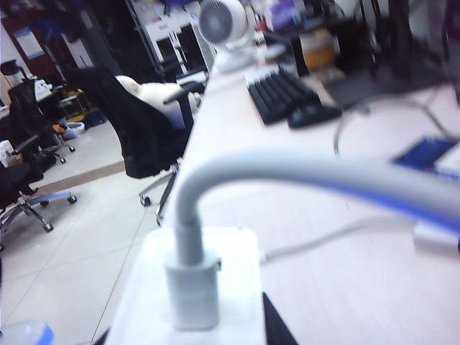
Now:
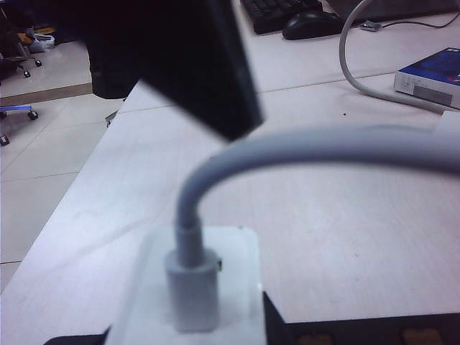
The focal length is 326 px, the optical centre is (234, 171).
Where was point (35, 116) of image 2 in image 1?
[74, 200]
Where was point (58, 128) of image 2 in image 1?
[96, 208]
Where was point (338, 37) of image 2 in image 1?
[336, 124]
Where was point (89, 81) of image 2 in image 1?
[119, 160]
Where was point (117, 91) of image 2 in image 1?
[148, 171]
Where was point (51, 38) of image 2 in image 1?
[81, 124]
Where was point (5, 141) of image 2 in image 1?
[49, 228]
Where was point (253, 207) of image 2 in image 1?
[285, 306]
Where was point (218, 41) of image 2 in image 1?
moved
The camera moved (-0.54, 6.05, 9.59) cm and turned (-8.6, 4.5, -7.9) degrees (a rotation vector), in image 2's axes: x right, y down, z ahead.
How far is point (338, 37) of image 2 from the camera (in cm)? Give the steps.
In image 1: (336, 124)
Lens distortion: small
Corrected for the turn = (336, 124) rotated by (8.6, -4.5, 7.9) degrees = (320, 87)
Parallax in y = 87 - 37 = 50 px
Pixels from centre = 87 - 171 = -84 px
Depth = (focal length · move down - pixels from centre · move ahead) / parallax = (326 · 6.05 - (-84) · 9.59) / 50 = (1972.3 - (-805.56)) / 50 = 2777.86 / 50 = 55.6 cm
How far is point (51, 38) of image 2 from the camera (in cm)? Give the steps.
In image 1: (81, 124)
Lens distortion: small
Corrected for the turn = (81, 124) rotated by (8.6, -4.5, 7.9) degrees = (54, 45)
Parallax in y = 45 - 38 = 7 px, too small to triangulate
Estimated depth ≈ 457.9 cm
